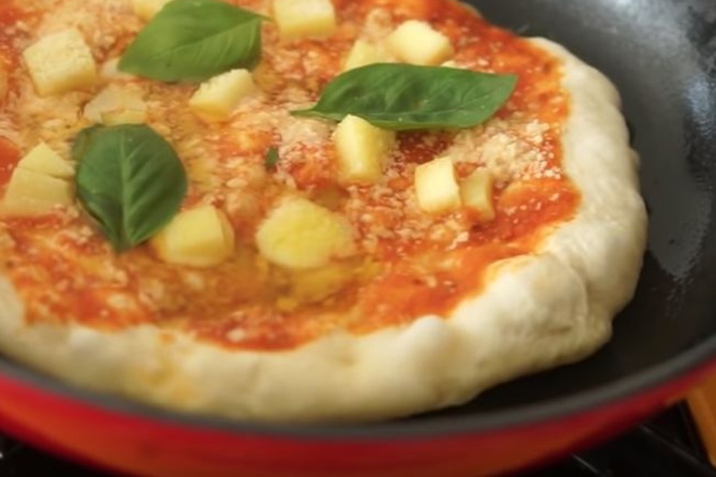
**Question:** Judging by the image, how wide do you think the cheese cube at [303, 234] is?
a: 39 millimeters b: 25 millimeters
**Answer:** b

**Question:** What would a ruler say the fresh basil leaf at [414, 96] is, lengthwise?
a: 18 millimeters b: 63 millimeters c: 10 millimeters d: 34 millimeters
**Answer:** b

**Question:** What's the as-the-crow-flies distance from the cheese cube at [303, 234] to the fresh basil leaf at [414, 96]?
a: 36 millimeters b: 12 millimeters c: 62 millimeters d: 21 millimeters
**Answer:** c

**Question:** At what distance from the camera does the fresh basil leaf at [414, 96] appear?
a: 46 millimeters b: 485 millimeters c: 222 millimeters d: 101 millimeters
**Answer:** b

